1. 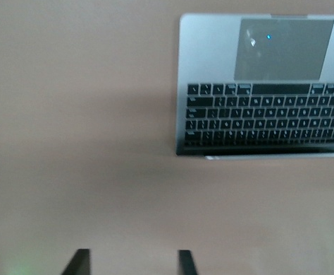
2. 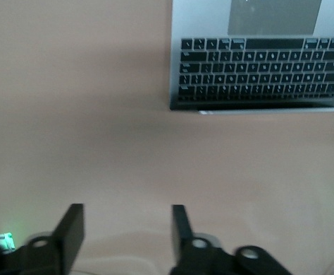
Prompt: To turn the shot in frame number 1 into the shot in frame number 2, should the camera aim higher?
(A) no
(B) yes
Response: (A) no

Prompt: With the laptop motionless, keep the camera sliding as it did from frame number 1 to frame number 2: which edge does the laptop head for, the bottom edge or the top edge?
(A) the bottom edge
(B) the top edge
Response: (B) the top edge

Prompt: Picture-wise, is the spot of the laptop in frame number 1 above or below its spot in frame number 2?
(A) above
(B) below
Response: (B) below

